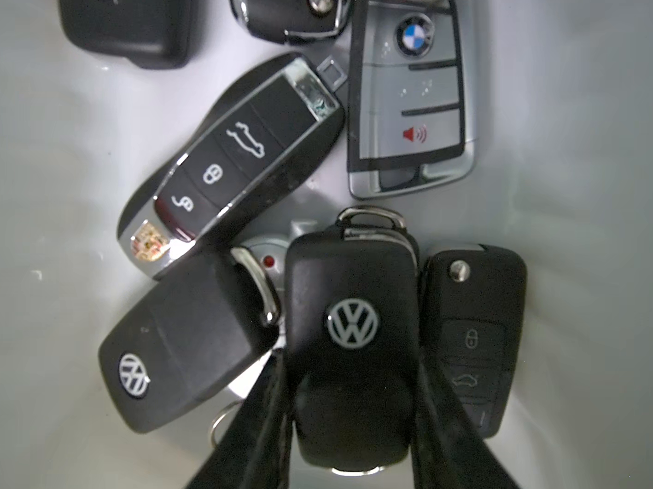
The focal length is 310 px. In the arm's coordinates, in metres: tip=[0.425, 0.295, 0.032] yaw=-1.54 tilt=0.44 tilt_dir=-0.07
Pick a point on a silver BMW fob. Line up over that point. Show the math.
Silver BMW fob: pixel (411, 97)
Spot straight below the gripper: (344, 409)
Offset right in the picture: about 0.021 m
Offset up in the picture: about 0.090 m
Picture right, in the arm's axes = (cos(yaw), sin(yaw)) = (cos(-1.54), sin(-1.54)) = (0.031, -1.000)
Picture up, in the arm's axes = (-sin(yaw), cos(yaw)) = (1.000, 0.031)
Move = offset right * picture right + offset up * picture up = 0.021 * (0.031, -1.000) + 0.090 * (1.000, 0.031) = (0.091, -0.018) m
New position = tip + move = (0.425, 0.295) + (0.091, -0.018) = (0.516, 0.277) m
Distance to move = sqrt(0.091^2 + (-0.018)^2) = 0.093 m
Lined up before the move (within 0.02 m)? 0.093 >= 0.02, so no
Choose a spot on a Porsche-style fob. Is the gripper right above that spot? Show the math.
Porsche-style fob: pixel (231, 164)
Spot straight below the gripper: (344, 409)
Offset right in the picture: about -0.034 m
Offset up in the picture: about 0.069 m
Picture right, in the arm's axes = (cos(yaw), sin(yaw)) = (cos(-1.54), sin(-1.54)) = (0.031, -1.000)
Picture up, in the arm's axes = (-sin(yaw), cos(yaw)) = (1.000, 0.031)
Move = offset right * picture right + offset up * picture up = -0.034 * (0.031, -1.000) + 0.069 * (1.000, 0.031) = (0.068, 0.036) m
New position = tip + move = (0.425, 0.295) + (0.068, 0.036) = (0.493, 0.331) m
Distance to move = sqrt(0.068^2 + 0.036^2) = 0.077 m
Lined up (within 0.02 m)? 0.077 >= 0.02, so no
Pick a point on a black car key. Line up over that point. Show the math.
Black car key: pixel (351, 335)
Spot straight below the gripper: (344, 409)
Offset right in the picture: about 0.002 m
Offset up in the picture: about 0.025 m
Picture right, in the arm's axes = (cos(yaw), sin(yaw)) = (cos(-1.54), sin(-1.54)) = (0.031, -1.000)
Picture up, in the arm's axes = (-sin(yaw), cos(yaw)) = (1.000, 0.031)
Move = offset right * picture right + offset up * picture up = 0.002 * (0.031, -1.000) + 0.025 * (1.000, 0.031) = (0.025, -0.001) m
New position = tip + move = (0.425, 0.295) + (0.025, -0.001) = (0.450, 0.294) m
Distance to move = sqrt(0.025^2 + (-0.001)^2) = 0.025 m
Lined up before the move (within 0.02 m)? 0.025 >= 0.02, so no
